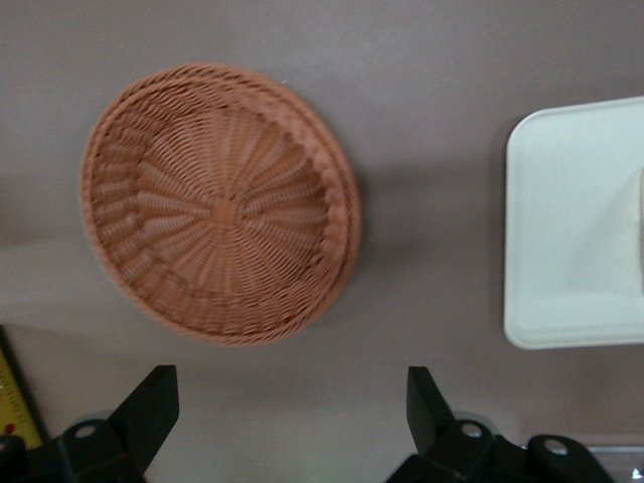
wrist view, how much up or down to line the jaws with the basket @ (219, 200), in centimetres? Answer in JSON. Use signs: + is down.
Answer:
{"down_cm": -5.7}
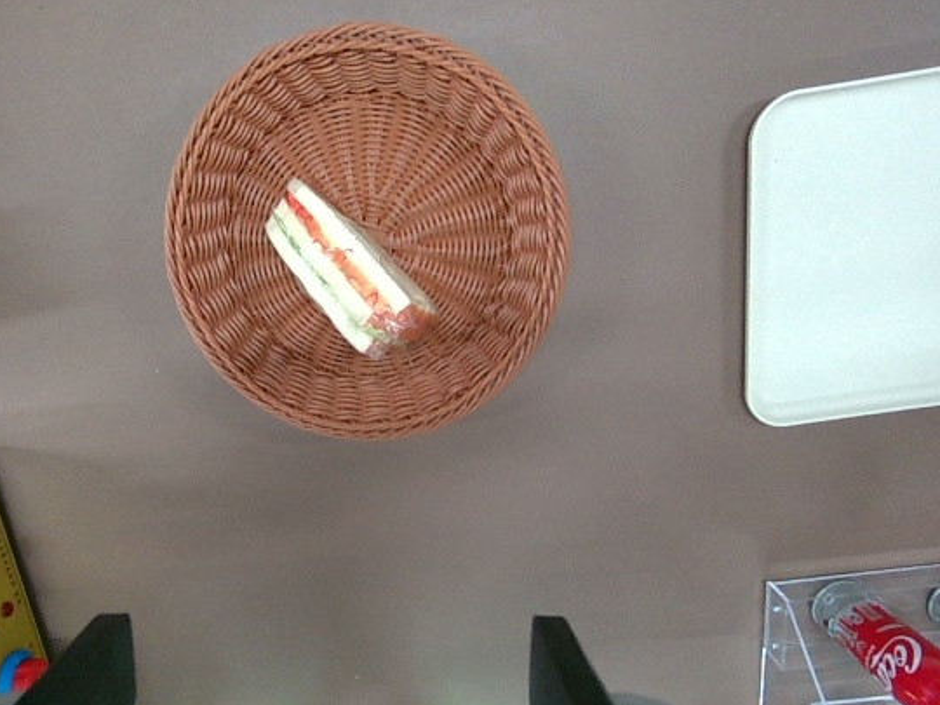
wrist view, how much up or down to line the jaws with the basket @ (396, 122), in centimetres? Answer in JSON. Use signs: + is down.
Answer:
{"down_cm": -20.7}
